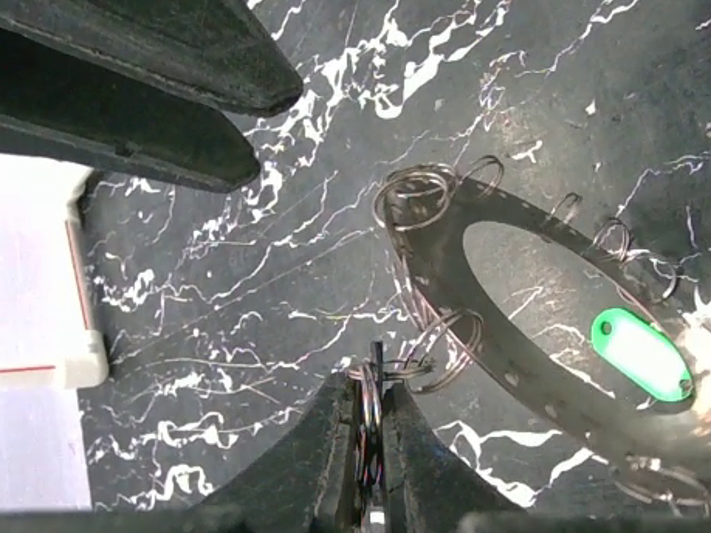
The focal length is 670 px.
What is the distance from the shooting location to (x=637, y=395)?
0.269 m

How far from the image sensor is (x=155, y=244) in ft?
1.887

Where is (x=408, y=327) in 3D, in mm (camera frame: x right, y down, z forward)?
(29, 34, 363)

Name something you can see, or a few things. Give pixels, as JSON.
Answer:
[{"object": "thin silvery wire keyring", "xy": [434, 347]}]

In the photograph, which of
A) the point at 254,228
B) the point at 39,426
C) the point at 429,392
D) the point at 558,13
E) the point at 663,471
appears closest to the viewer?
the point at 663,471

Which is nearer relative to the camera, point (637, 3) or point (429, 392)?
point (637, 3)

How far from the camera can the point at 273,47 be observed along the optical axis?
133 millimetres

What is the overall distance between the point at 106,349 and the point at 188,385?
155mm

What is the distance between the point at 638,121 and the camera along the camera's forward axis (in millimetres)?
274

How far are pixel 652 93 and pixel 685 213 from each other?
0.167ft

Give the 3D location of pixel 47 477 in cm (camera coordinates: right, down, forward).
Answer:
(-31.6, 21.8, 68.4)

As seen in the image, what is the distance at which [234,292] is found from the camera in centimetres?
48.6

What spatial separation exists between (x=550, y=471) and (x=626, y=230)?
0.113 meters

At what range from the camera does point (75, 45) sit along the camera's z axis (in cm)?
12.0

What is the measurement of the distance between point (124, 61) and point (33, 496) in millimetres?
673

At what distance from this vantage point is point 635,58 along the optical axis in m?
0.276

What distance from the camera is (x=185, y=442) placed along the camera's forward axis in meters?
0.535

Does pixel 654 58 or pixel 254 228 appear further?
pixel 254 228
